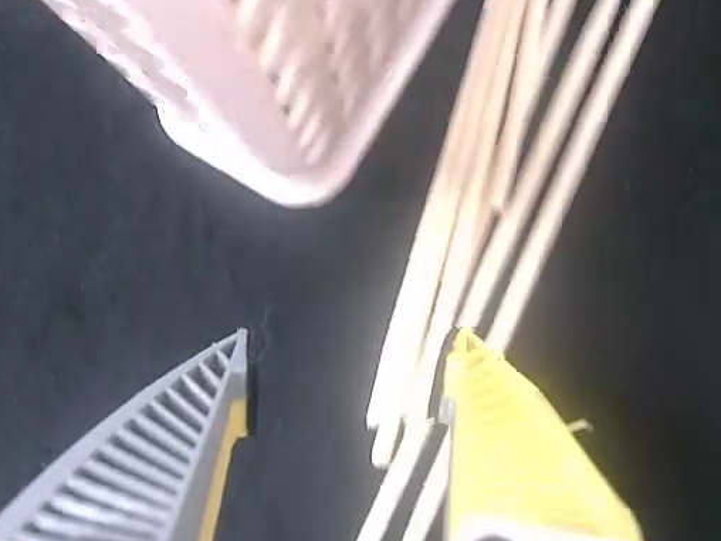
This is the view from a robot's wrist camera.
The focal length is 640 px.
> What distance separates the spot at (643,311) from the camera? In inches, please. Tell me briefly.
The spot at (643,311) lies at roughly 7.8 in from the camera.
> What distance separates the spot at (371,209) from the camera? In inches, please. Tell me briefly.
The spot at (371,209) lies at roughly 8.3 in from the camera.
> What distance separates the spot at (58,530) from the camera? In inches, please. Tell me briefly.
The spot at (58,530) lies at roughly 3.1 in from the camera.
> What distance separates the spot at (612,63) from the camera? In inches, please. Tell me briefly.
The spot at (612,63) lies at roughly 8.3 in from the camera.
